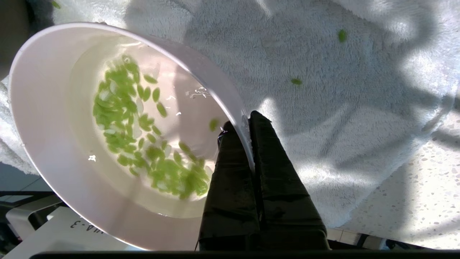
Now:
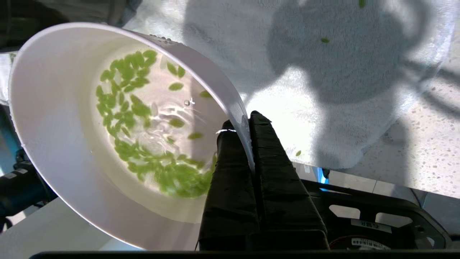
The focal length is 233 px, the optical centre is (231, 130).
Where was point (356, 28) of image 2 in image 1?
[336, 67]
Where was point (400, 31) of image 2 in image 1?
[394, 73]
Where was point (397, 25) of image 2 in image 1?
[389, 65]
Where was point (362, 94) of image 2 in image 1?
[347, 146]
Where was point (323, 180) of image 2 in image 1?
hidden
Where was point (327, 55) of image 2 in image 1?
[301, 100]
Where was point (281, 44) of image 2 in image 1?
[241, 87]
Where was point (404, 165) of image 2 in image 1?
[399, 220]
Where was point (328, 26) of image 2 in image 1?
[300, 64]
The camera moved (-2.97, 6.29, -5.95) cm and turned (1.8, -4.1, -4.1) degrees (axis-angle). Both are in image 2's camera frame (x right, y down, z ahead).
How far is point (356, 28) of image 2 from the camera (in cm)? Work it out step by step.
Match in image 1: (336, 67)
Lens distortion: small
Corrected for the turn = (336, 67) rotated by (-1.8, 4.1, 4.1) degrees = (360, 81)
Parallax in y = 81 - 28 = 53 px
Pixels from centre = 81 - 130 = -49 px
Depth = (focal length * move down - pixels from centre * move ahead) / parallax = (233 * 6.29 - (-49) * (-5.95)) / 53 = (1465.57 - 291.55) / 53 = 1174.02 / 53 = 22.2 cm
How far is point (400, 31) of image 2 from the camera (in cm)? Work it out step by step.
Match in image 1: (394, 73)
Lens distortion: small
Corrected for the turn = (394, 73) rotated by (-1.8, 4.1, 4.1) degrees = (423, 91)
Parallax in y = 91 - 31 = 60 px
Pixels from centre = 91 - 130 = -39 px
Depth = (focal length * move down - pixels from centre * move ahead) / parallax = (233 * 6.29 - (-39) * (-5.95)) / 60 = (1465.57 - 232.05) / 60 = 1233.52 / 60 = 20.6 cm
